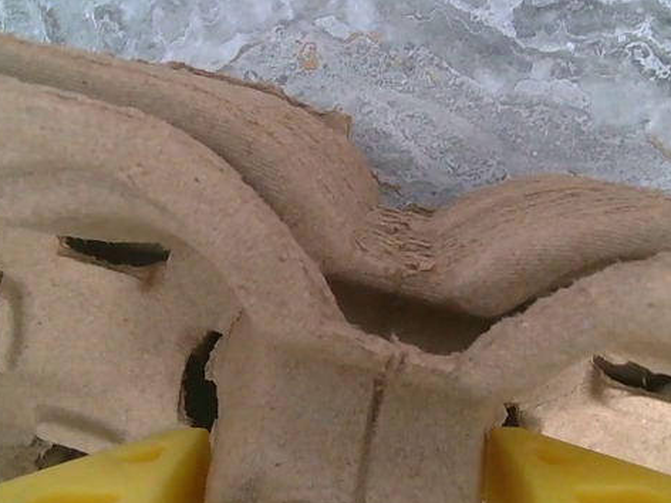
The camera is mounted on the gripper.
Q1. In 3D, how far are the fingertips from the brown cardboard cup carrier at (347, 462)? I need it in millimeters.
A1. 32 millimeters

